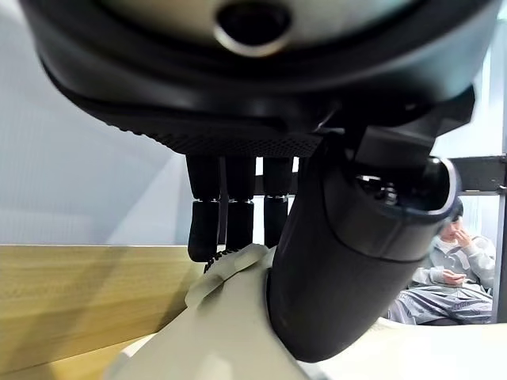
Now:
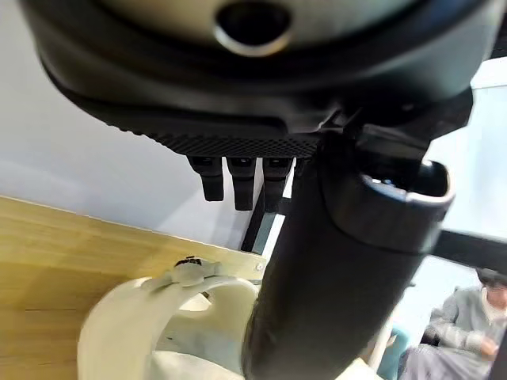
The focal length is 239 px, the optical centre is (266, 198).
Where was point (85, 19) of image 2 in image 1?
on the gripper
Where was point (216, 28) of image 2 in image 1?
on the gripper
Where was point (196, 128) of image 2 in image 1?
on the gripper
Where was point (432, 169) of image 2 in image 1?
on the gripper
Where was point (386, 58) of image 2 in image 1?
on the gripper
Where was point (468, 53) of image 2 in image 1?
on the gripper
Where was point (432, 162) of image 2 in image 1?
on the gripper
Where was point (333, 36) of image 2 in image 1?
on the gripper
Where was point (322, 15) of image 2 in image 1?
on the gripper
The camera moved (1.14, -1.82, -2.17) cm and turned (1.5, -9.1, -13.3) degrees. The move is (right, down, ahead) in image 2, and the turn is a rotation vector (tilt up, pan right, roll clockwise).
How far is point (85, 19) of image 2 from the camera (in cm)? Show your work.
Same point in image 1: it moves with the camera, so can't triangulate
Depth ≈ 3.7 cm
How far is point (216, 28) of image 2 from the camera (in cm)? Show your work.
Same point in image 1: it moves with the camera, so can't triangulate
Depth ≈ 3.9 cm
